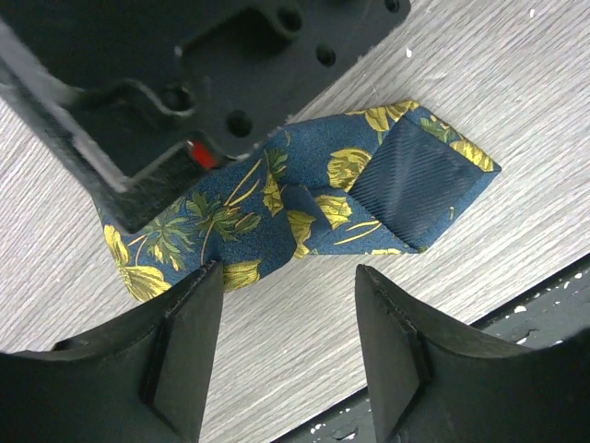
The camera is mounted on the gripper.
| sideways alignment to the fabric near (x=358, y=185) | Right by 3.2 centimeters |
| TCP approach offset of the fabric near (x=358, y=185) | 4.9 centimeters |
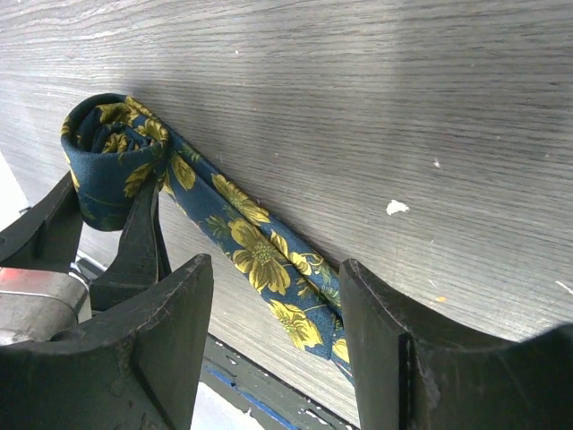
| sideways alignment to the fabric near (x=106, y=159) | Left by 8.5 centimeters |
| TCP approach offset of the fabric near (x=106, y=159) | 6.6 centimeters |
